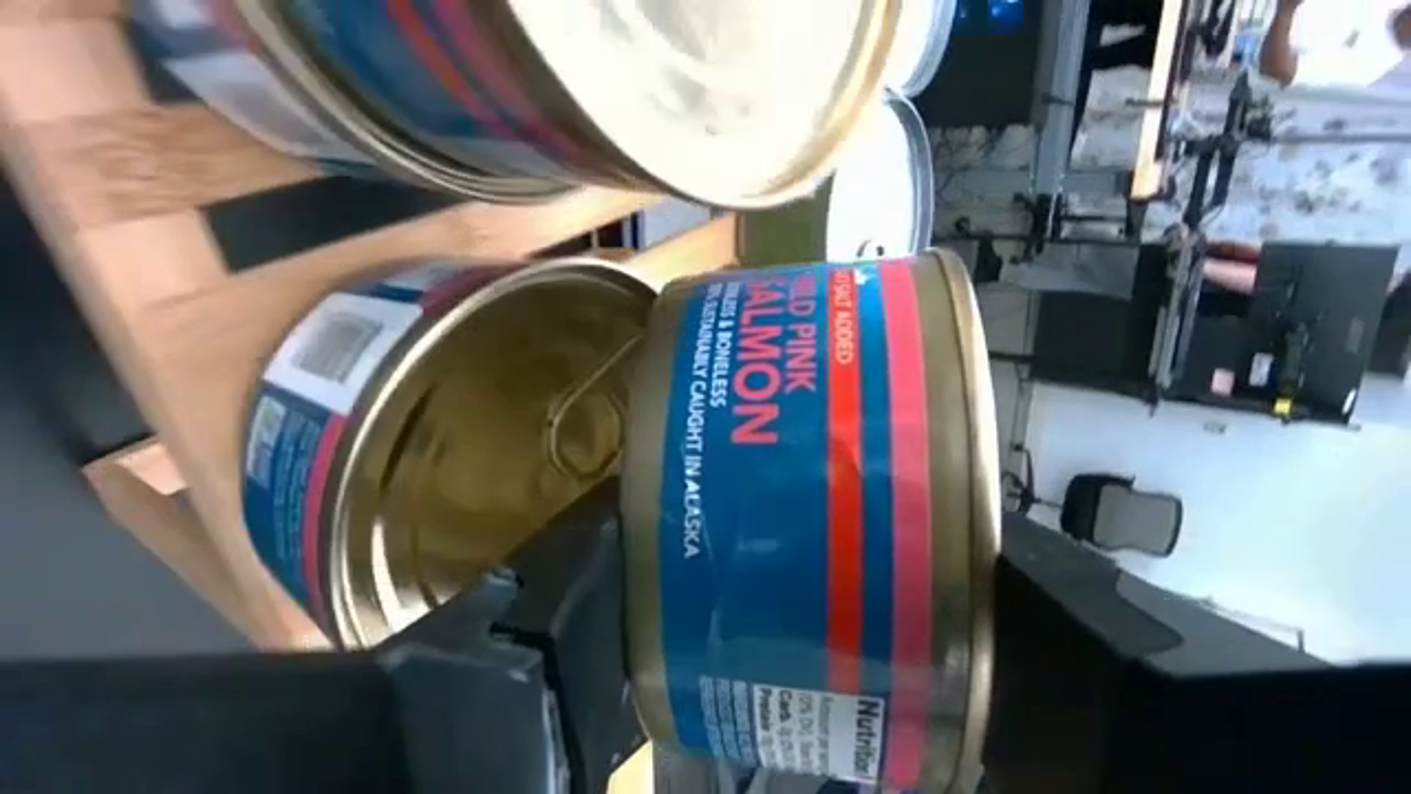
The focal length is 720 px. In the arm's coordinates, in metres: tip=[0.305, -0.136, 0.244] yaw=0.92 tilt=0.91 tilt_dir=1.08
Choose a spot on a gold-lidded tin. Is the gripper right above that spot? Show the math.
Gold-lidded tin: at (477, 442)
Spot straight below the gripper: (446, 426)
Gap right in the picture ≈ -0.021 m (measured in the arm's xy plane; from this camera angle, the point appears right of the landing spot)
Gap up in the picture ≈ 0.010 m (measured in the arm's xy plane; from this camera angle, the point appears below the landing spot)
Picture right, in the arm's axes = (cos(yaw), sin(yaw)) = (cos(0.92), sin(0.92)) = (0.606, 0.796)
Picture up, in the arm's axes = (-sin(yaw), cos(yaw)) = (-0.796, 0.606)
Move = gap right · picture right + gap up · picture up = -0.021 · (0.606, 0.796) + 0.010 · (-0.796, 0.606) = (-0.021, -0.011) m
Target = tip + move = (0.305, -0.136) + (-0.021, -0.011) = (0.284, -0.147) m
Length of the move = √((-0.021)² + (-0.011)²) = 0.024 m
Lined up (within 0.02 m)? 0.024 ≥ 0.02, so no
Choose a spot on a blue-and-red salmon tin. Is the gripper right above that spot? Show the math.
Blue-and-red salmon tin: at (816, 442)
Spot straight below the gripper: (446, 426)
Gap right in the picture ≈ -0.014 m (measured in the arm's xy plane; from this camera angle, the point appears right of the landing spot)
Gap up in the picture ≈ 0.018 m (measured in the arm's xy plane; from this camera angle, the point appears below the landing spot)
Picture right, in the arm's axes = (cos(yaw), sin(yaw)) = (cos(0.92), sin(0.92)) = (0.606, 0.796)
Picture up, in the arm's axes = (-sin(yaw), cos(yaw)) = (-0.796, 0.606)
Move = gap right · picture right + gap up · picture up = -0.014 · (0.606, 0.796) + 0.018 · (-0.796, 0.606) = (-0.023, 0.000) m
Target = tip + move = (0.305, -0.136) + (-0.023, 0.000) = (0.282, -0.136) m
Length of the move = √((-0.023)² + 0.000²) = 0.023 m
Lined up (within 0.02 m)? 0.023 ≥ 0.02, so no
